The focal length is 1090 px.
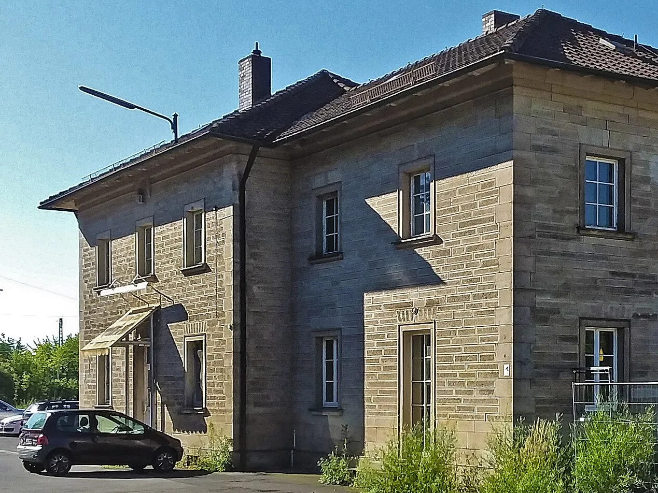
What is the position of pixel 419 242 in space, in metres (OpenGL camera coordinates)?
(1.60, 0.07, -19.11)

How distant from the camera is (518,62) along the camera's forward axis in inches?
662

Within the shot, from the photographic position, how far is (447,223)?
1850 centimetres

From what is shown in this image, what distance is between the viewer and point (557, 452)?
15627 mm

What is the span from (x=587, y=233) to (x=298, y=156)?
780 cm

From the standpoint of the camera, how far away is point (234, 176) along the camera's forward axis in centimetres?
2345

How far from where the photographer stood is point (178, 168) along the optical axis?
84.6ft

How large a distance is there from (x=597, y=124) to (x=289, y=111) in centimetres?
886

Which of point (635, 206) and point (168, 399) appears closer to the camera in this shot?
point (635, 206)

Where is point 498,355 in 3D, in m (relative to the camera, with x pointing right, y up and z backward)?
(2.67, -1.72, -17.01)

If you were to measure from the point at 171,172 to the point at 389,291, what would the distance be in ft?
27.3

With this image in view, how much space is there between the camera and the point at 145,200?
91.2 feet

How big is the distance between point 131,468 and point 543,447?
11.1 metres

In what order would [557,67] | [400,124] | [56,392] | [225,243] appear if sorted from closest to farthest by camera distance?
[557,67]
[400,124]
[225,243]
[56,392]

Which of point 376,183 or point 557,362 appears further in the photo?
point 376,183

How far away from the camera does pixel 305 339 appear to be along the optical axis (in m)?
22.9

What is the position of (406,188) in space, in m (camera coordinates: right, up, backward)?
(1.42, 1.07, -19.94)

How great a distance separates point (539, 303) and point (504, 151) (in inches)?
97.5

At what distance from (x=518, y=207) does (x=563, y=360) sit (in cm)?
257

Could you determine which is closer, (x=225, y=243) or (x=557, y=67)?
(x=557, y=67)

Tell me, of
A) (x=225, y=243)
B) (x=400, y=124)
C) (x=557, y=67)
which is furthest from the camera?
(x=225, y=243)

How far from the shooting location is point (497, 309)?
56.2 feet

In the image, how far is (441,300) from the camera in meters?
18.5
